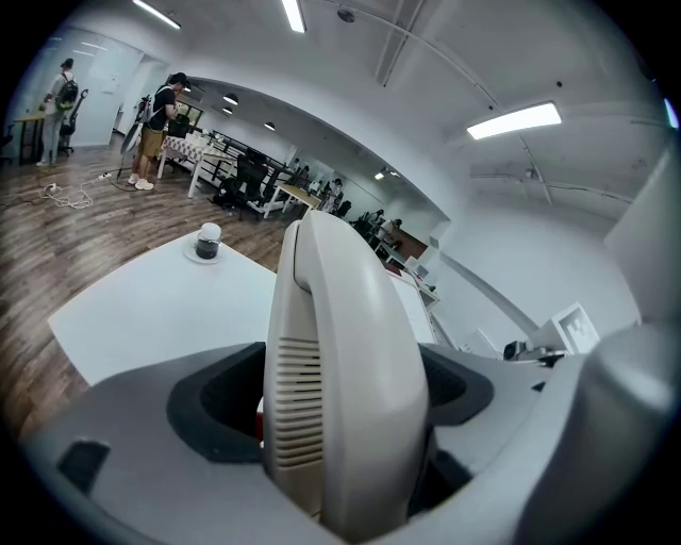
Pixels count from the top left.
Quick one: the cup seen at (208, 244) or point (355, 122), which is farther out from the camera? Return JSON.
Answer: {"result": "point (355, 122)"}
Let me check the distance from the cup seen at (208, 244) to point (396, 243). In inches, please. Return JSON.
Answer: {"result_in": 213.5}
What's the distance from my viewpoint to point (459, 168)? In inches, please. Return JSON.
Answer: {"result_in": 99.2}
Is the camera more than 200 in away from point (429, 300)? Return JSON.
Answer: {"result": false}
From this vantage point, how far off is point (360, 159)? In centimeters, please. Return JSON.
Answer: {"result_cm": 528.3}
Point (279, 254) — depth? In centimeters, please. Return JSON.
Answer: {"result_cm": 218.7}
